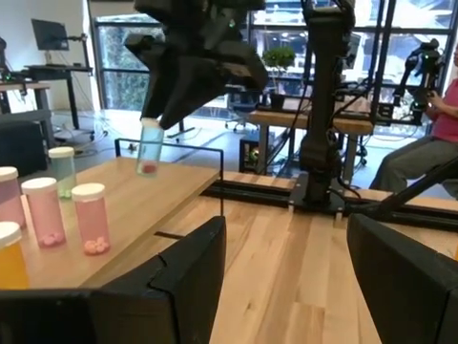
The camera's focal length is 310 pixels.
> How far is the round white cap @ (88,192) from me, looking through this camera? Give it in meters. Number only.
0.26
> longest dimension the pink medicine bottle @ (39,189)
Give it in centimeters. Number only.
6
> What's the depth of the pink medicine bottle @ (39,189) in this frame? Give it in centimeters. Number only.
27
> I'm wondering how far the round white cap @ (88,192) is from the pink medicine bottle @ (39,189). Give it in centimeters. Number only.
5
